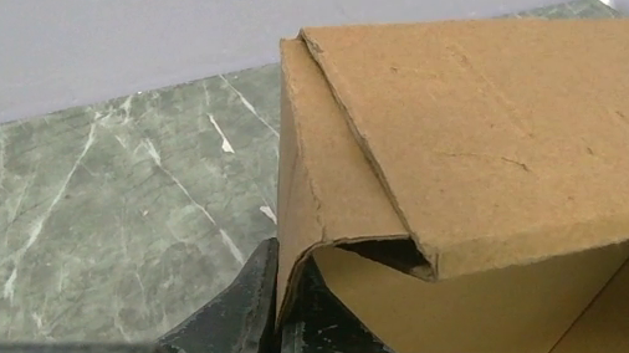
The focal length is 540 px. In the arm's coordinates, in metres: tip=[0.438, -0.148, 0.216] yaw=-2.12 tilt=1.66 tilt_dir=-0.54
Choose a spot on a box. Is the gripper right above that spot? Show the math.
Box: pixel (551, 173)
Where the gripper would land: (288, 251)
Offset right in the picture ≈ 0.039 m
Offset up in the picture ≈ -0.027 m (measured in the arm's xy plane; from this camera angle, the point appears above the landing spot)
Picture right, in the arm's axes = (cos(yaw), sin(yaw)) = (cos(-2.12), sin(-2.12)) = (-0.522, -0.853)
Picture up, in the arm's axes = (-sin(yaw), cos(yaw)) = (0.853, -0.522)
Move = offset right × picture right + offset up × picture up = 0.039 × (-0.522, -0.853) + (-0.027) × (0.853, -0.522) = (-0.043, -0.019) m
Target = tip + move = (0.438, -0.148) + (-0.043, -0.019) = (0.395, -0.167) m
Distance to move = √((-0.043)² + (-0.019)²) = 0.047 m
Lined up (within 0.02 m)? 0.047 ≥ 0.02, so no
